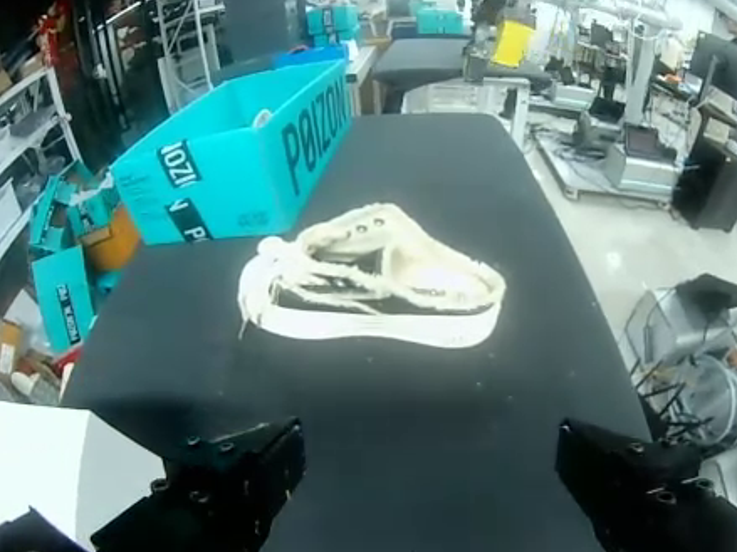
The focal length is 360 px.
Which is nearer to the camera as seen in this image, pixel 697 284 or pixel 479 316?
pixel 479 316

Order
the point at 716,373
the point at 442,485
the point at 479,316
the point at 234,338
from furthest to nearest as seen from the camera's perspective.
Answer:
the point at 716,373
the point at 234,338
the point at 479,316
the point at 442,485

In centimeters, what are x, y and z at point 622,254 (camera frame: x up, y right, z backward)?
(11.1, 109.0, -126.1)

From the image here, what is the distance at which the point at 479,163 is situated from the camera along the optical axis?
579 mm

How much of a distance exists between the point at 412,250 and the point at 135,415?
0.35 m

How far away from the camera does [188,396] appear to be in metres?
0.32

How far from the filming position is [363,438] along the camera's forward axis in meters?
0.27

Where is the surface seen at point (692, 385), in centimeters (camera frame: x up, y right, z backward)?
(-29.3, 87.2, -63.3)

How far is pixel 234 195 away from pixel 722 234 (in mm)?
2318

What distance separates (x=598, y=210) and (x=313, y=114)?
5.181ft

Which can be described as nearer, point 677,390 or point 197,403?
point 197,403

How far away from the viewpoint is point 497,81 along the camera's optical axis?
1141 millimetres

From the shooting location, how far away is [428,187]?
1.751ft

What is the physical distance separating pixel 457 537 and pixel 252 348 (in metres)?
0.26

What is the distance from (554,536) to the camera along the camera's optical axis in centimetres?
18.5

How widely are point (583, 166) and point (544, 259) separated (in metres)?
1.72

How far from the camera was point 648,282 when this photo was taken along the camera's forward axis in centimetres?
112.5

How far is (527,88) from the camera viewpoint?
3.765 ft

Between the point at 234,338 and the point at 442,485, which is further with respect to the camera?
the point at 234,338

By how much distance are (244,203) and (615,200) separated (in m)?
1.86

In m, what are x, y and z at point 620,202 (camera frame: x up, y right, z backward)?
(0.422, 1.324, -1.528)

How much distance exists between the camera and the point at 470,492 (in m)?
0.23

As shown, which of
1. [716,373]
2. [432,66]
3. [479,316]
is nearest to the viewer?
[479,316]
